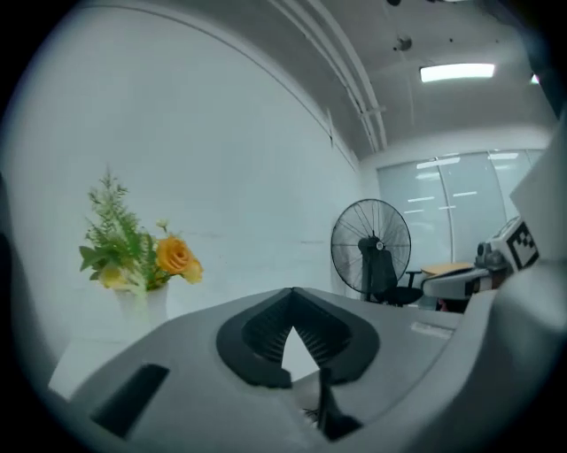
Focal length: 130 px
- Estimate how far from the lens the spot at (187, 178) is. Use mm.
- 321 millimetres.
- Could you figure out which of the spot at (282, 165) and the spot at (304, 176) is farther away?
- The spot at (304, 176).
- How far are the spot at (210, 238) and the spot at (337, 212) from each other? Use mm.
- 982 millimetres.
- the depth at the spot at (221, 165)? Use mm.
- 399 millimetres.
- Is the spot at (337, 212) nearer to the camera than the spot at (210, 238), or the other way round?
- The spot at (210, 238).
- Estimate depth: the spot at (188, 284). Use mm.
- 306 millimetres.
- Estimate the real-world distance between the spot at (221, 165) and the spot at (188, 284). Use mm.
- 380 millimetres.
- Roughly how far is the spot at (187, 178) from the spot at (282, 165) in the actual scene? Use mm.
- 432 millimetres.
